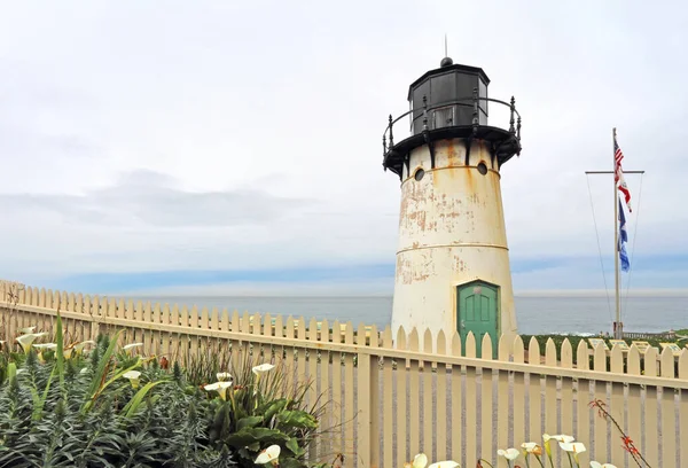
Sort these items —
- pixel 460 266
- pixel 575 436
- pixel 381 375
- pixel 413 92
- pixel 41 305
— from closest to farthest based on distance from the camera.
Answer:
pixel 575 436
pixel 381 375
pixel 41 305
pixel 460 266
pixel 413 92

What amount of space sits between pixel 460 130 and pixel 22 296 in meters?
10.5

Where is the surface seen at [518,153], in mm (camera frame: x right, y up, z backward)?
(5194, 2401, -10977)

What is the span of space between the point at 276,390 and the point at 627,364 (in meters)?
3.32

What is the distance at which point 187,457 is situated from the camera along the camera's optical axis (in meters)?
2.27

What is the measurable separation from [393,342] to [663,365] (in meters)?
2.44

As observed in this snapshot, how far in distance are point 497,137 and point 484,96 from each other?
215 centimetres

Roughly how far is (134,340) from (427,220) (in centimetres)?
707

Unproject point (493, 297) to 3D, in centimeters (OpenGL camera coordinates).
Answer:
(381, -162, -941)

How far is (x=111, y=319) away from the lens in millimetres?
5965

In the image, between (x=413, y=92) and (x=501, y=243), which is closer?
(x=501, y=243)

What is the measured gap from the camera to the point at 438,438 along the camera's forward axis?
377 centimetres

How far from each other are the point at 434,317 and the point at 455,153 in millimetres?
4342

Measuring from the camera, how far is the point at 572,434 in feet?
11.3

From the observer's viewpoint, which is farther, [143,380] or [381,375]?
[381,375]

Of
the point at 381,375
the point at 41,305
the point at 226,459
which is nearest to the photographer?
the point at 226,459

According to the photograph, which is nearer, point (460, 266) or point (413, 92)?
point (460, 266)

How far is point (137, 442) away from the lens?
6.86 feet

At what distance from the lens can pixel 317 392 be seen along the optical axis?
4.29 meters

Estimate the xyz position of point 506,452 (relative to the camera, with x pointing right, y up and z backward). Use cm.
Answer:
(120, -162, -274)

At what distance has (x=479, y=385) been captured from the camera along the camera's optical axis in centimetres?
376

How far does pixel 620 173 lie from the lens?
13633 mm

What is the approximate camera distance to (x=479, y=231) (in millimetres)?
9484
